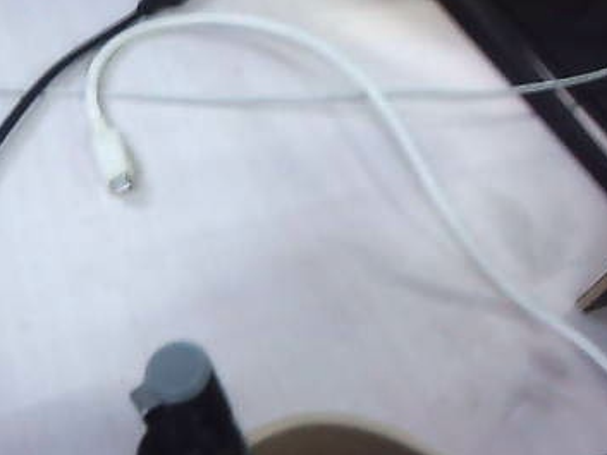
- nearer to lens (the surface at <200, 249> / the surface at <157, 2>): the surface at <200, 249>
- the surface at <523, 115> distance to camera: 407 millimetres
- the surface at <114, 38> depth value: 347 millimetres
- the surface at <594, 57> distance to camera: 445 millimetres
